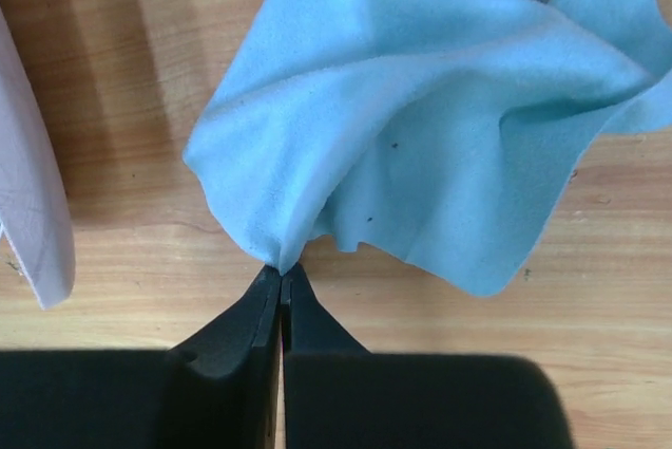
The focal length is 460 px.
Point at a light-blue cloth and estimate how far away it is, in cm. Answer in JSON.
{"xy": [423, 91], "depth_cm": 10.7}
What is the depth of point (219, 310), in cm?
16.8
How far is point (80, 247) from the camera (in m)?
0.169
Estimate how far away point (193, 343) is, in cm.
8.2
